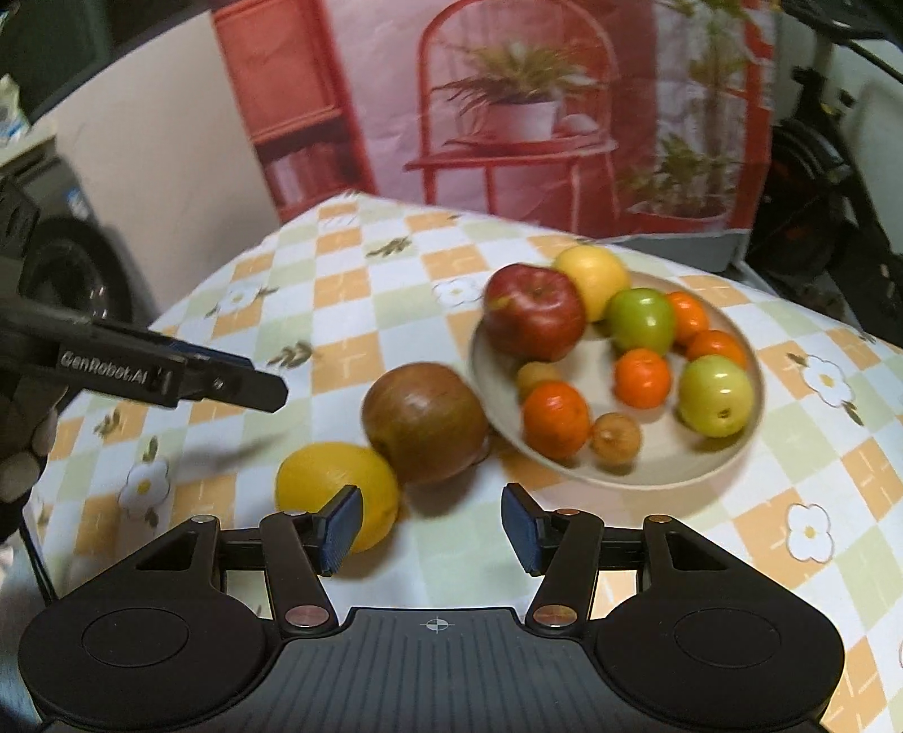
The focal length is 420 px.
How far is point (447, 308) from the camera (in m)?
0.333
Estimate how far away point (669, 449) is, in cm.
21.1
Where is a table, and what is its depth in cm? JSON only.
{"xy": [350, 265], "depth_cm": 41.1}
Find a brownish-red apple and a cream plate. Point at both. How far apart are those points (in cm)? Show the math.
Brownish-red apple: pixel (424, 423), depth: about 19.2 cm
Cream plate: pixel (666, 457), depth: about 20.8 cm
Gap in the image plane: about 13.6 cm
Depth gap = 20.8 - 19.2 = 1.6 cm
Distance = sqrt(gap in the image plane^2 + depth gap^2) = sqrt(13.6^2 + 1.6^2) = 13.7 cm
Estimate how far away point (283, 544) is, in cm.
7.9
